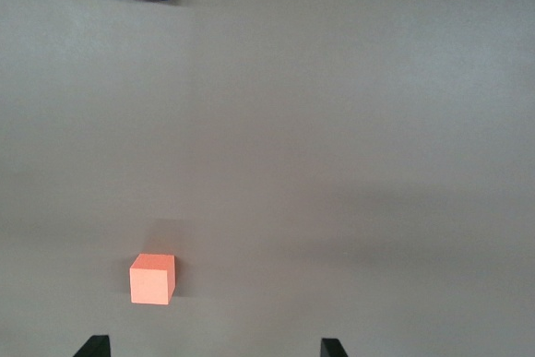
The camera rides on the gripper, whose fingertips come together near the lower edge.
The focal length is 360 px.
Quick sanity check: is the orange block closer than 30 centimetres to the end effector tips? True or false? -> false
